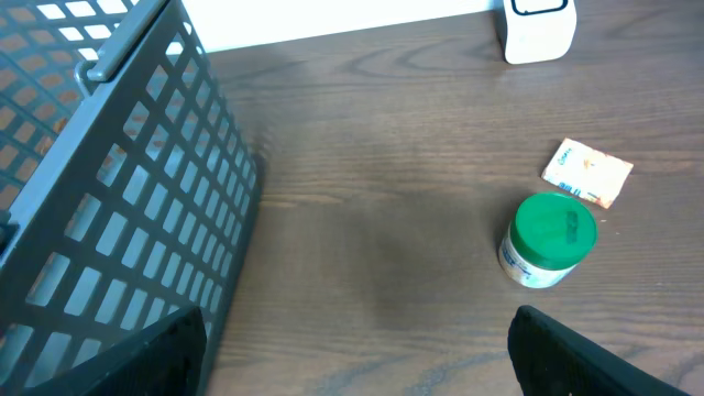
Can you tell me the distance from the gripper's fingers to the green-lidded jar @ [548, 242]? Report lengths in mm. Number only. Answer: 258
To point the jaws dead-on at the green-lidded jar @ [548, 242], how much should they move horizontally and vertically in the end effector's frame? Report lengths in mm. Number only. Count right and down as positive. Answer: [162, 91]
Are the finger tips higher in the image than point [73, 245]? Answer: no
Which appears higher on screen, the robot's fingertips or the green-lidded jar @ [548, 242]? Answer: the green-lidded jar @ [548, 242]
